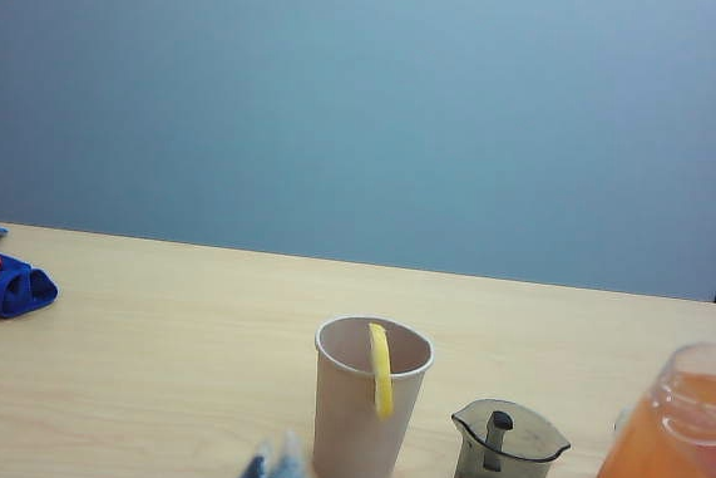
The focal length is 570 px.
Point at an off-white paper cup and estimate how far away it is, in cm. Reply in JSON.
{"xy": [371, 408], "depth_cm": 33.9}
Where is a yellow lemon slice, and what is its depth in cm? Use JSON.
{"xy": [380, 368], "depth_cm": 31.0}
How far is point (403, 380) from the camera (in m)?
0.34
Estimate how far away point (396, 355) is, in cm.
38.4
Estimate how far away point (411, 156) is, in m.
0.71
